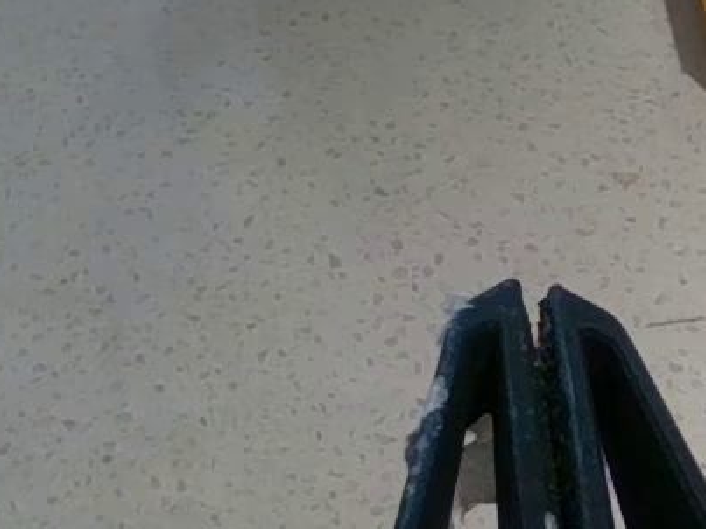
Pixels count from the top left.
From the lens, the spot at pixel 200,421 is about 36.0 cm away.
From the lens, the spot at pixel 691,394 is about 35.1 cm away.
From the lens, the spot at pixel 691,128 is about 41.2 cm away.
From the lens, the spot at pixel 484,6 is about 45.2 cm away.
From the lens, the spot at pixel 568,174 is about 40.4 cm away.
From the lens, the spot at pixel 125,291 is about 38.8 cm away.
